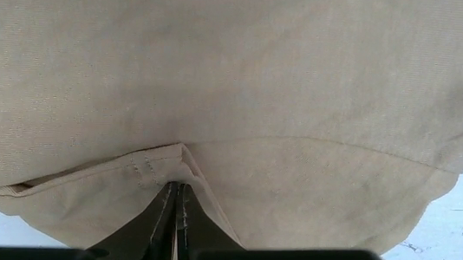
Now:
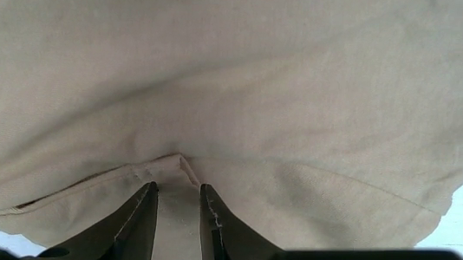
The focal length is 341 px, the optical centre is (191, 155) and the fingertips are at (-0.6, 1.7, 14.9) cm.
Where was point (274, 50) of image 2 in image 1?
out of view
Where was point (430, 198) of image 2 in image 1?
[443, 157]
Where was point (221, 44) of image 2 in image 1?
out of view
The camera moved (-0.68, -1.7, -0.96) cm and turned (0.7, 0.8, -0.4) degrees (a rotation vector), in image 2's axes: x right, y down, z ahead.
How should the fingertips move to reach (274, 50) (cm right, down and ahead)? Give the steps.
Match in image 1: out of view, so can't triangulate
Depth ≈ 13.1 cm
Right of the camera = (x - centre x) * depth / focal length = (274 - 191) * 13.1 / 341 = 3.2 cm
Down from the camera = (y - centre y) * depth / focal length = (50 - 155) * 13.1 / 341 = -4.0 cm
Offset = (right, down, depth) - fingertips = (3.2, -4.0, 13.1) - (-0.6, 1.7, 14.9) = (3.8, -5.7, -1.8) cm
Between the fingers? no
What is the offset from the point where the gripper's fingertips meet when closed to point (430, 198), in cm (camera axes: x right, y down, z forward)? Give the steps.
Match in image 1: (443, 157)
Lens distortion: small
Without the rotation = (443, 157) rotated by (-0.7, -0.8, 0.4) degrees = (436, 163)
Parallax in y = 163 - 198 = -35 px
Pixels from centre = 163 - 155 = 8 px
Depth = (focal length * move down - pixels from centre * move ahead) / parallax = (341 * (-1.7) - 8 * (-0.96)) / (-35) = (-579.7 - (-7.68)) / (-35) = -572.02 / (-35) = 16.3 cm
Right of the camera ≈ 11.6 cm
Down from the camera ≈ 2.1 cm
Offset = (right, down, depth) - fingertips = (11.6, 2.1, 16.3) - (-0.6, 1.7, 14.9) = (12.2, 0.4, 1.4) cm
Between the fingers? no
